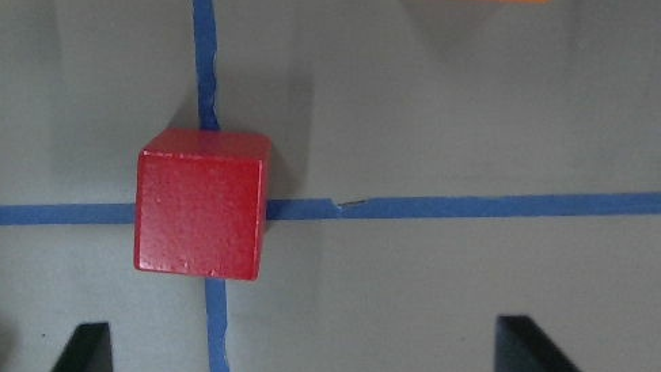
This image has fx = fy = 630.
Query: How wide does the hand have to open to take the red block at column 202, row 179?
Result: approx. 2.0 in
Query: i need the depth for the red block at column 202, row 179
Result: approx. 9.4 in
